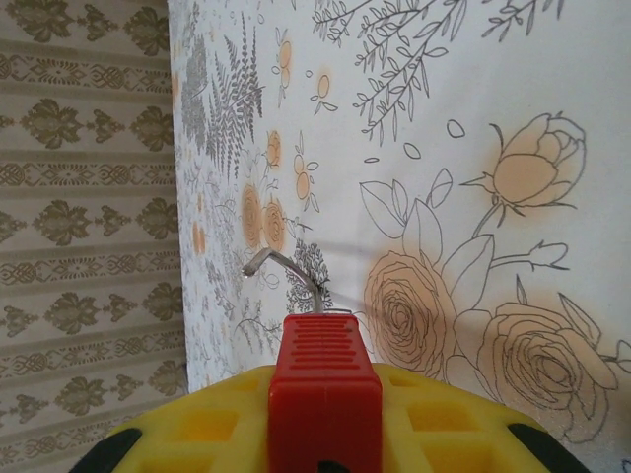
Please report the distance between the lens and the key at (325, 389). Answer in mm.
67 mm.

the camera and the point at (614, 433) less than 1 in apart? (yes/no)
No.

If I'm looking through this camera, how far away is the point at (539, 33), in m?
0.070 m.

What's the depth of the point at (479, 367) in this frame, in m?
0.088 m.

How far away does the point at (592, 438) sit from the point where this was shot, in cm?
6.7 cm.

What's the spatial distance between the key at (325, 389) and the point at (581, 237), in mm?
52 mm.

